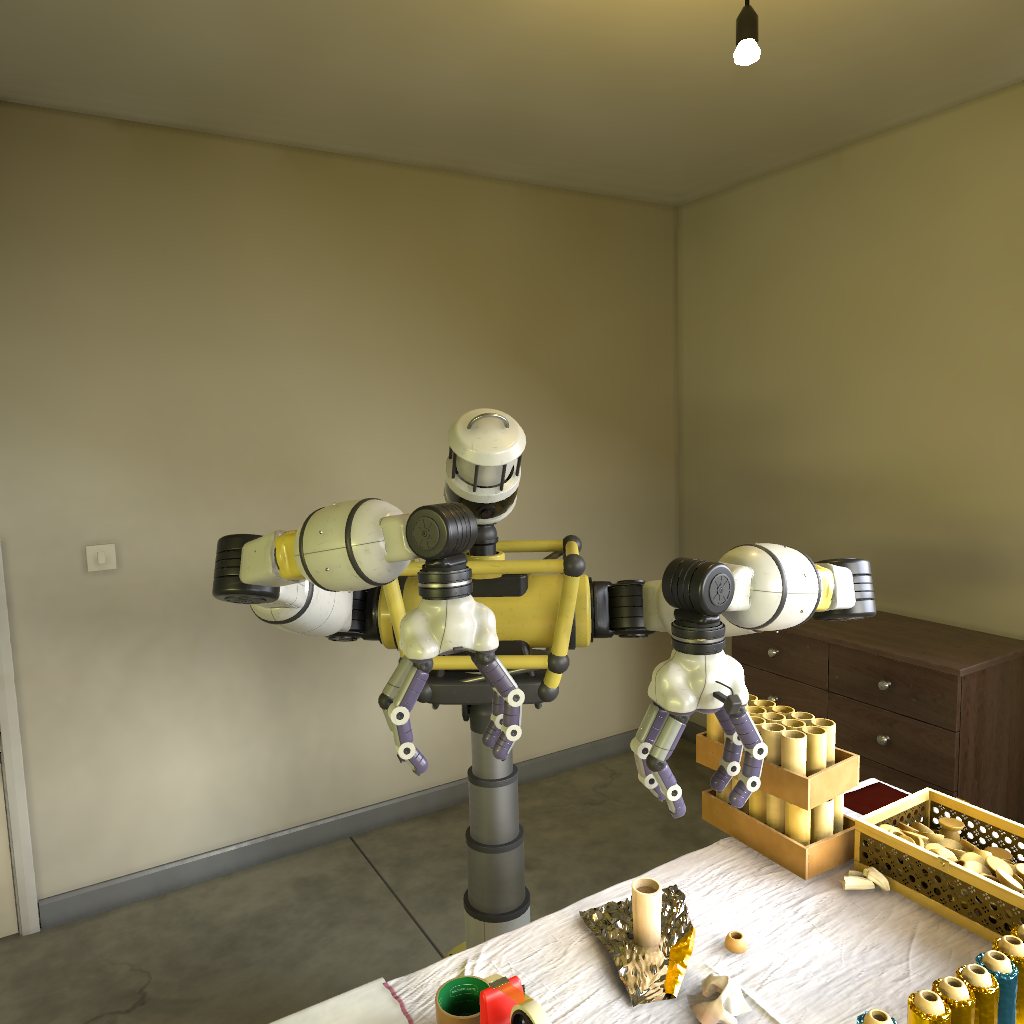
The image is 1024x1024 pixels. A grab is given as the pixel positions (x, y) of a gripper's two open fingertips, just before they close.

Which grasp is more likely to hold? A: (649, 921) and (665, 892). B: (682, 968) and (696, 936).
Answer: A

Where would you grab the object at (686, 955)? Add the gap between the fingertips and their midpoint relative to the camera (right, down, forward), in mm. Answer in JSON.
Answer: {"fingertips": [[620, 906], [667, 917]], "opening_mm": 77, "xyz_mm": [212, 643, 1255]}

